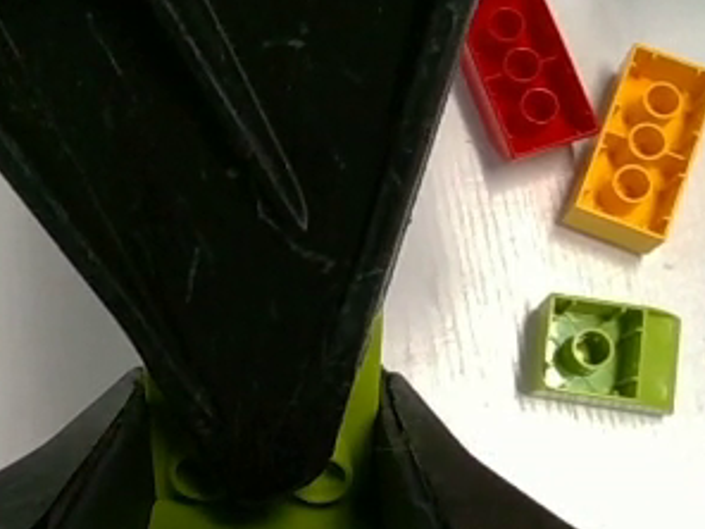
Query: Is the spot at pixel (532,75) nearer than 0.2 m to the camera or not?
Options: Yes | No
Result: No
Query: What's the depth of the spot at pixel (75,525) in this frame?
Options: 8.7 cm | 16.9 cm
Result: 8.7 cm
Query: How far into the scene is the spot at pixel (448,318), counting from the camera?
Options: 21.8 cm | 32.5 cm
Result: 32.5 cm
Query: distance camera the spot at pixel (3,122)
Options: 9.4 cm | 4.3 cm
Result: 9.4 cm
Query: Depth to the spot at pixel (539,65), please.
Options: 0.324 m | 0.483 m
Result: 0.324 m
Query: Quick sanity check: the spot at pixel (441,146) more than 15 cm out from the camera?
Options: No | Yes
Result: Yes
